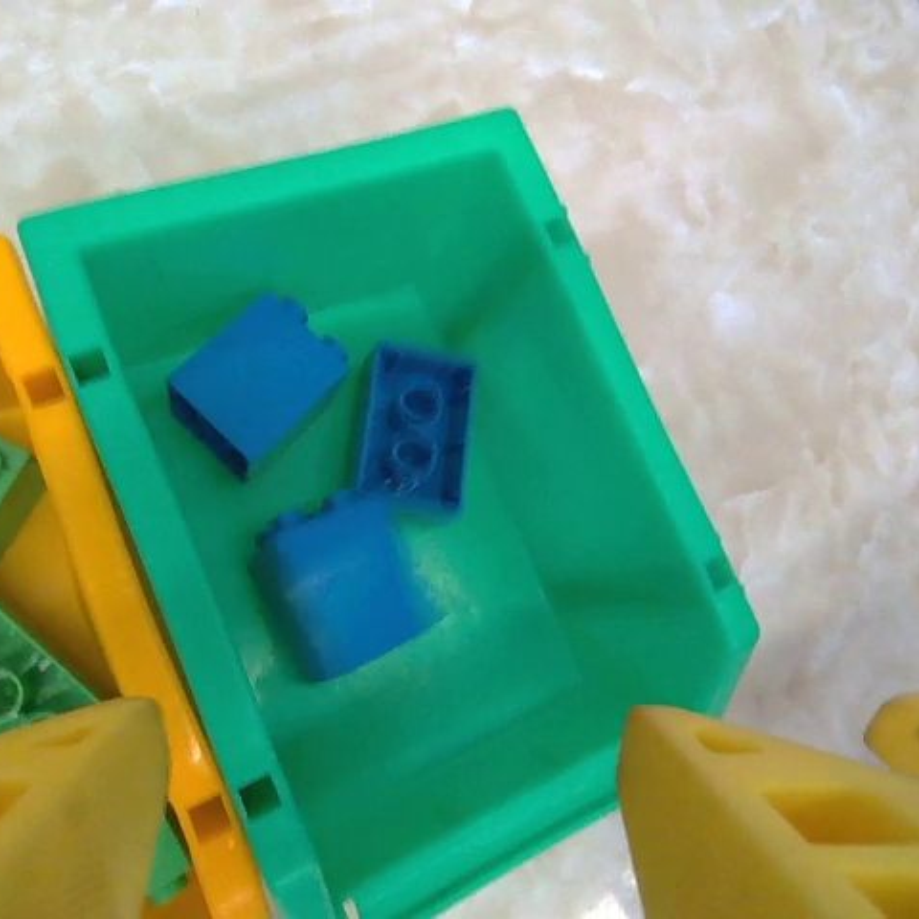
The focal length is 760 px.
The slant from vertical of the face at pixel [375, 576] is 82°.
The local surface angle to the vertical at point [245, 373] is 88°.
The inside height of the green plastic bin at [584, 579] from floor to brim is 7.8 centimetres.
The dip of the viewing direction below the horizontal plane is 68°.
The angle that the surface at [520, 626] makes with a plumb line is 90°.
